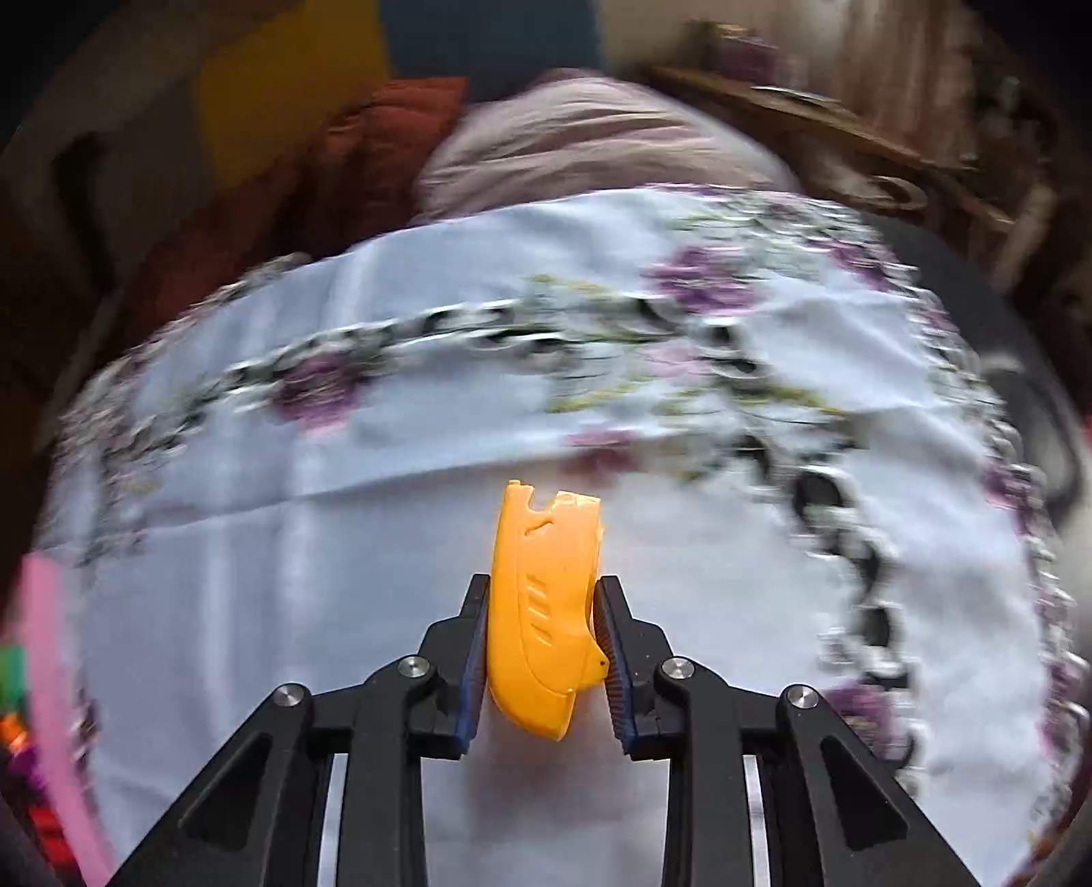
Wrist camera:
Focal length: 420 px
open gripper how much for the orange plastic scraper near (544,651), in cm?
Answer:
Best guess: 2.6 cm.
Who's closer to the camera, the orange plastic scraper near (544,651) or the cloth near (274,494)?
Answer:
The orange plastic scraper, I think.
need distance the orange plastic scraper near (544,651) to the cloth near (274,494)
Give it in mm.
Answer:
The distance is about 146 mm.
